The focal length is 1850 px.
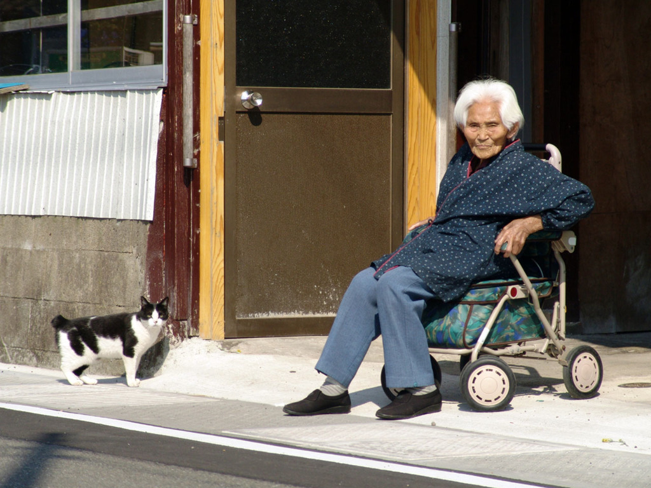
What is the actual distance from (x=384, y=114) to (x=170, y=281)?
1.97 meters

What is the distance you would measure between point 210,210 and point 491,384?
3819 mm

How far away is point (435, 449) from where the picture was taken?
8.06 m

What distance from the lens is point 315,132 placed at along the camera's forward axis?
1292 centimetres

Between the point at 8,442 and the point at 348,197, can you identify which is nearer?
the point at 8,442

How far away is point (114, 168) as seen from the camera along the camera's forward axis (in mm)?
13336

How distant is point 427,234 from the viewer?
9719 mm

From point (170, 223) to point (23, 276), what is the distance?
95.6 inches

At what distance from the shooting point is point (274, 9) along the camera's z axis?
12.7m

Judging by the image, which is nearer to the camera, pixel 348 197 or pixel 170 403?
pixel 170 403

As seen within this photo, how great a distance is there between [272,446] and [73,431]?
122cm

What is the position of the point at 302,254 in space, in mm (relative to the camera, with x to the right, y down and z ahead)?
(-158, 73, 12930)

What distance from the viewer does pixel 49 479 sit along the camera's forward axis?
7281 mm

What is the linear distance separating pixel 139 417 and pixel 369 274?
1.43 metres

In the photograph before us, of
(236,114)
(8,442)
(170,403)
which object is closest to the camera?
(8,442)

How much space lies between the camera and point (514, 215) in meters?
9.30

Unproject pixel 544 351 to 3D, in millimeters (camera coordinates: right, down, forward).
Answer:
(1144, 560, 9656)

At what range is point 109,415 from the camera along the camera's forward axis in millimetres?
9867

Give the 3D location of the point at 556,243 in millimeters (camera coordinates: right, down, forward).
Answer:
(1194, -2, 9555)

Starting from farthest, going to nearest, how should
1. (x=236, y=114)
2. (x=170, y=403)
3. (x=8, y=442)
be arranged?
(x=236, y=114), (x=170, y=403), (x=8, y=442)

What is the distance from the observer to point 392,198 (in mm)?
13273

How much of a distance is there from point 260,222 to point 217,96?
0.95 m

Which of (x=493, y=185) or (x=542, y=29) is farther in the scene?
(x=542, y=29)
